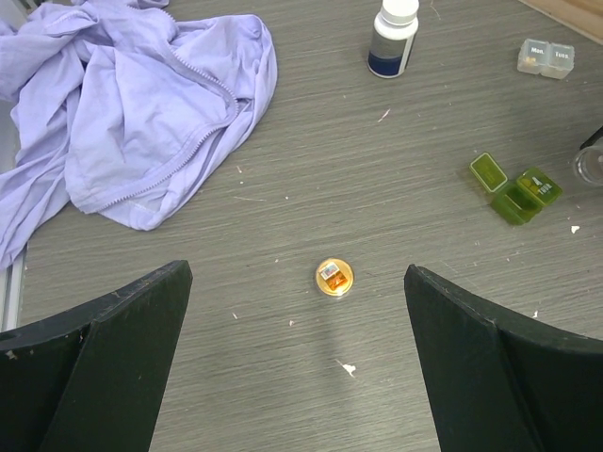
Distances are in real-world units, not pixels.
est. distance the spot at (240, 224) to the spot at (80, 163): 17.5 centimetres
the spot at (311, 163) ↔ the spot at (357, 206) distance: 7.5 centimetres
estimated depth of the spot at (240, 224): 40.1 centimetres
lens-to-spot at (311, 163) distance: 42.5 centimetres
the spot at (80, 163) depth (from camera): 37.6 centimetres
the spot at (14, 310) camera depth: 37.9 centimetres
